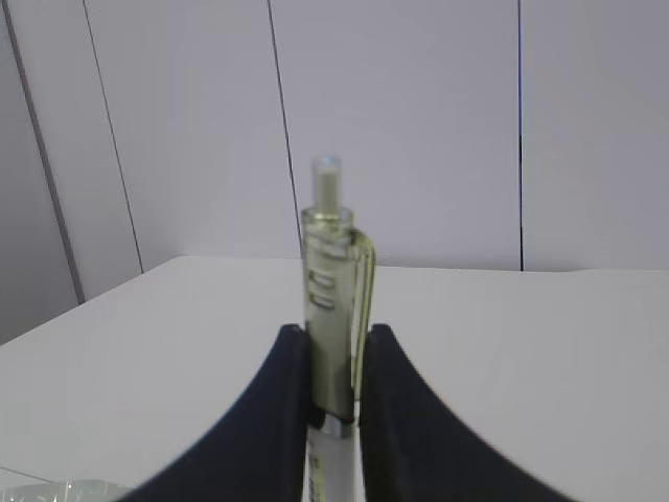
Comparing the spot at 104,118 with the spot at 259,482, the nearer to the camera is the spot at 259,482.
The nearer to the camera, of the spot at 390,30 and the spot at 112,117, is the spot at 390,30.
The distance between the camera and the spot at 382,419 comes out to 81 millimeters.
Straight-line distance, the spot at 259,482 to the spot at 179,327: 736 millimeters.
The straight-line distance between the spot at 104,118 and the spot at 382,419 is 1139 millimeters.
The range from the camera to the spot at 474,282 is 797 millimeters.
